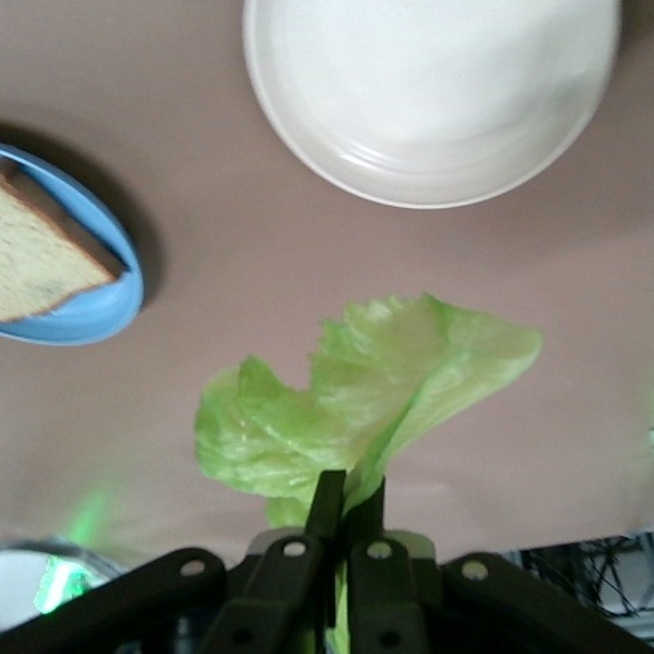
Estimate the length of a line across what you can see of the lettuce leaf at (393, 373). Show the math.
Real size ≈ 8.7 cm
Edge pixels: (221, 481), (489, 314)
Size in pixels = √((489 − 221)² + (481 − 314)²) = 316 px
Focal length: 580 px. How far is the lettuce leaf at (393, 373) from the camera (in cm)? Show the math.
Distance = focal length × real size ÷ size in pixels = 580 × 8.7 ÷ 316 = 16.0 cm
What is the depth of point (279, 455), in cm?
15.3
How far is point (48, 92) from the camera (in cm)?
36.5
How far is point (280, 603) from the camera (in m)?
0.096
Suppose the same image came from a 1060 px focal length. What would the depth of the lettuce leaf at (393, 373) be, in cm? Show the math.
Distance = focal length × real size ÷ size in pixels = 1060 × 8.7 ÷ 316 = 29.2 cm
